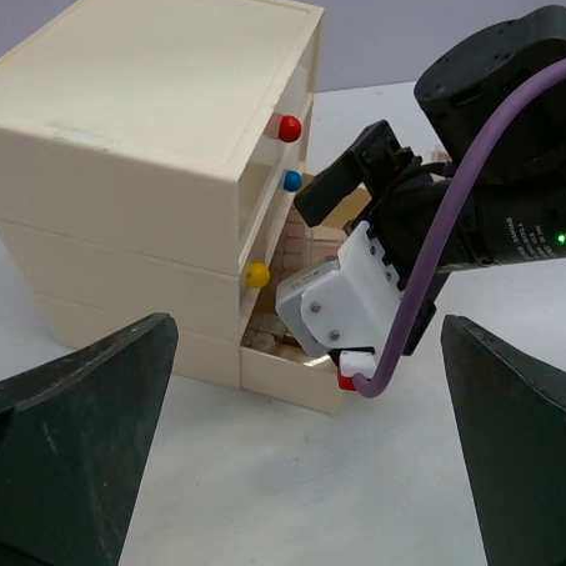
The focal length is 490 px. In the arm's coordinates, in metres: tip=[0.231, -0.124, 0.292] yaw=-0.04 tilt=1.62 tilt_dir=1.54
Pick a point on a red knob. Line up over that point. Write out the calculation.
Red knob: pixel (290, 129)
Going straight down, the gripper lands at: (263, 550)
Offset right in the picture: about -0.012 m (measured in the arm's xy plane; from this camera angle, the point appears right of the landing spot)
Offset up in the picture: about 0.222 m
Picture right, in the arm's axes = (cos(yaw), sin(yaw)) = (cos(-0.04), sin(-0.04)) = (0.999, -0.040)
Picture up, in the arm's axes = (-sin(yaw), cos(yaw)) = (0.040, 0.999)
Move = offset right * picture right + offset up * picture up = -0.012 * (0.999, -0.040) + 0.222 * (0.040, 0.999) = (-0.003, 0.222) m
Target = tip + move = (0.231, -0.124) + (-0.003, 0.222) = (0.228, 0.098) m
Length of the move = sqrt((-0.003)^2 + 0.222^2) = 0.222 m
Lined up before moving (within 0.02 m)? 0.222 >= 0.02, so no
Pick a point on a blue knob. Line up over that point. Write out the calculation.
Blue knob: pixel (292, 179)
Going straight down, the gripper lands at: (263, 550)
Offset right in the picture: about -0.006 m (measured in the arm's xy plane; from this camera angle, the point appears right of the landing spot)
Offset up in the picture: about 0.264 m
Picture right, in the arm's axes = (cos(yaw), sin(yaw)) = (cos(-0.04), sin(-0.04)) = (0.999, -0.040)
Picture up, in the arm's axes = (-sin(yaw), cos(yaw)) = (0.040, 0.999)
Move = offset right * picture right + offset up * picture up = -0.006 * (0.999, -0.040) + 0.264 * (0.040, 0.999) = (0.005, 0.264) m
Target = tip + move = (0.231, -0.124) + (0.005, 0.264) = (0.236, 0.140) m
Length of the move = sqrt(0.005^2 + 0.264^2) = 0.264 m
Lined up before moving (within 0.02 m)? 0.264 >= 0.02, so no
